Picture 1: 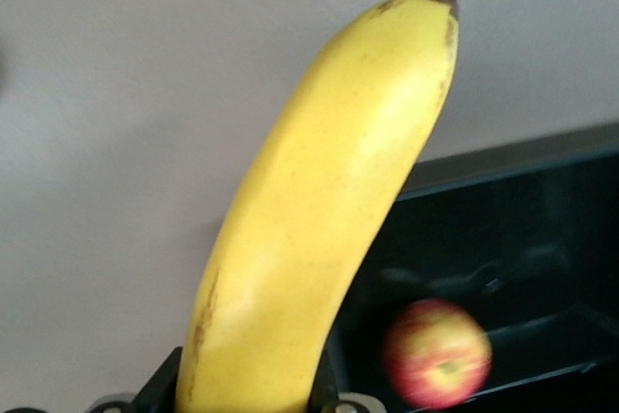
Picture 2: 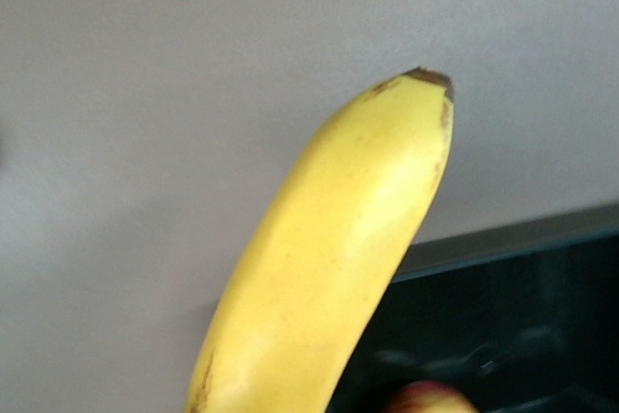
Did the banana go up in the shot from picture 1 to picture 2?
no
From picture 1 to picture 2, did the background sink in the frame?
yes
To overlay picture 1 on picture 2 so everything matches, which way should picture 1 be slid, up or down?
down
